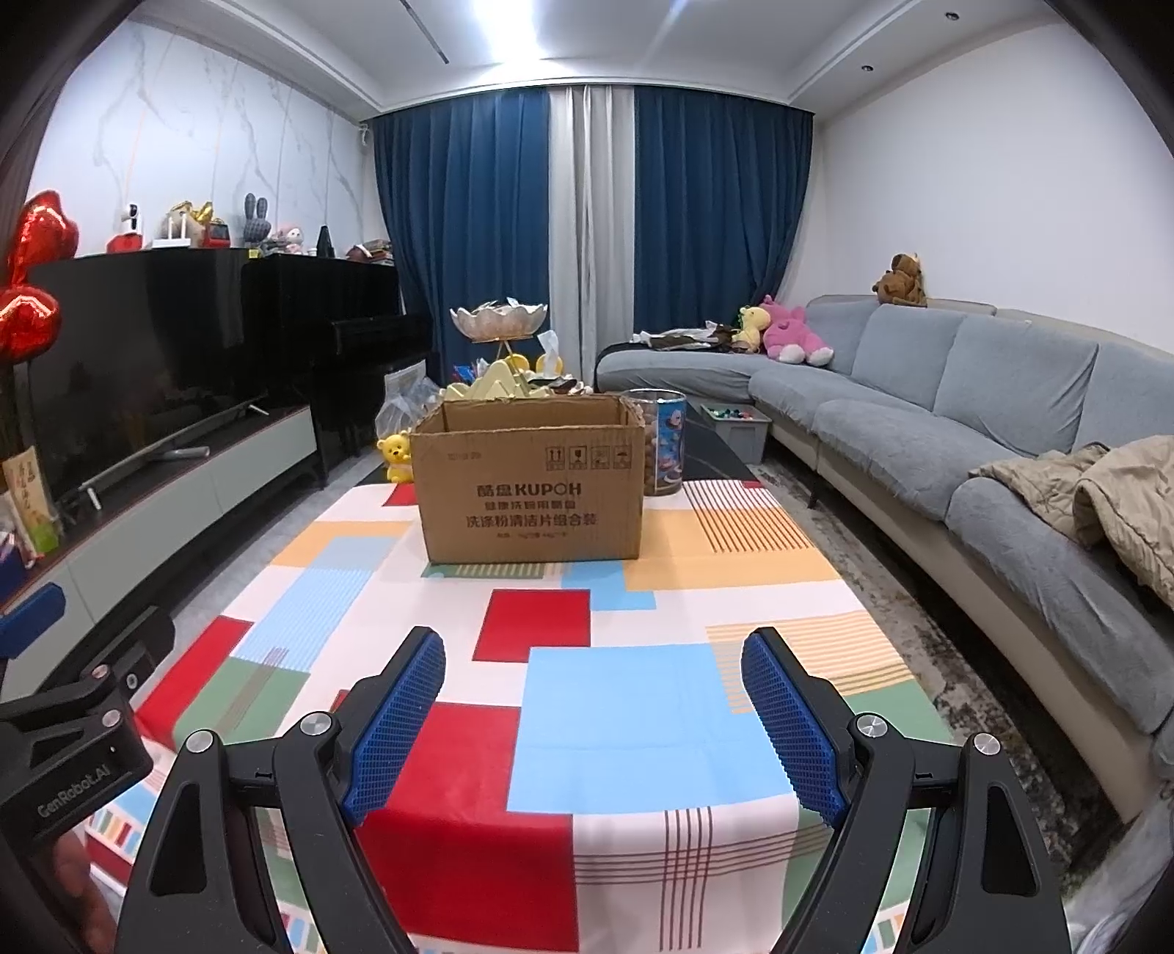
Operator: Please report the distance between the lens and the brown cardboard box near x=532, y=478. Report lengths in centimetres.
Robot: 44.0 cm
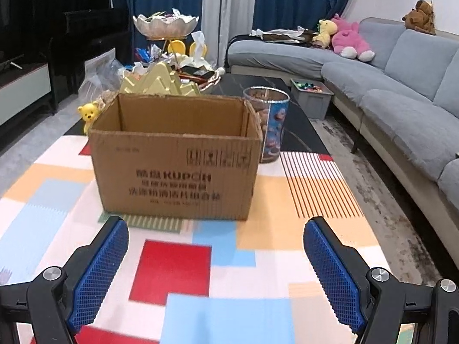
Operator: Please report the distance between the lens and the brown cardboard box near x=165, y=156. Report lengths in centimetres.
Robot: 34.2 cm
